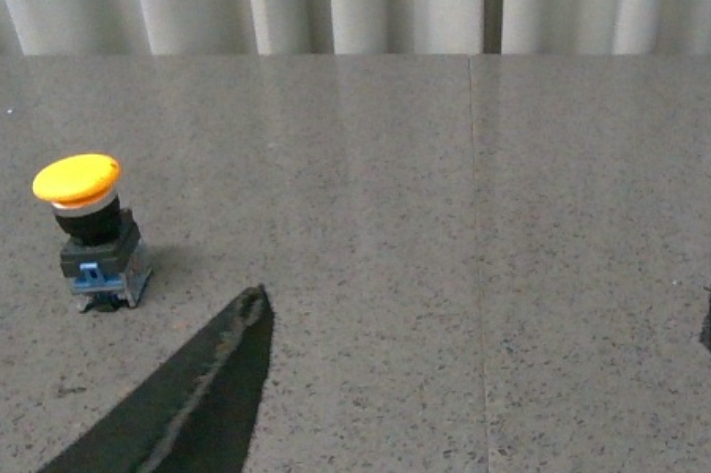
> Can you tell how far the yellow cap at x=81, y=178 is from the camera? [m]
0.294 m
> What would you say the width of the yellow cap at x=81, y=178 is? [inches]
1.5 in
